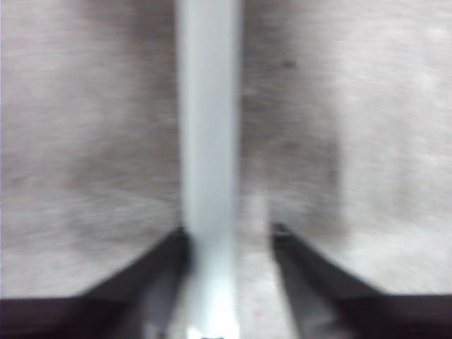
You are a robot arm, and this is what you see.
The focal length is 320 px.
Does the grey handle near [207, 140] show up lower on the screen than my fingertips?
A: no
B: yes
A

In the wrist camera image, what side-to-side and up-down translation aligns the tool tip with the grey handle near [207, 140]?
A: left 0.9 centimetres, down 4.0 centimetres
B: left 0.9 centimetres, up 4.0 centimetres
B

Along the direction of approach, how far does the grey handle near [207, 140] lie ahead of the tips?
0.6 centimetres.

